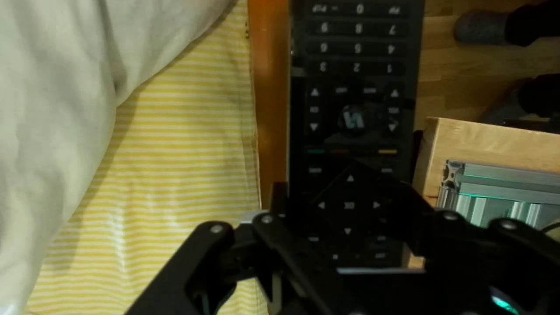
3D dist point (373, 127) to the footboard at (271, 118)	11.5cm.
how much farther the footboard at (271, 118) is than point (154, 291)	16.3cm.
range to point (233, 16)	32.4cm.
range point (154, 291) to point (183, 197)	27.2cm.
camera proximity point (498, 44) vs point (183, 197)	Point (183, 197).
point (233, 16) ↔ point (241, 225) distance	26.4cm.
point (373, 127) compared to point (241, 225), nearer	Point (241, 225).
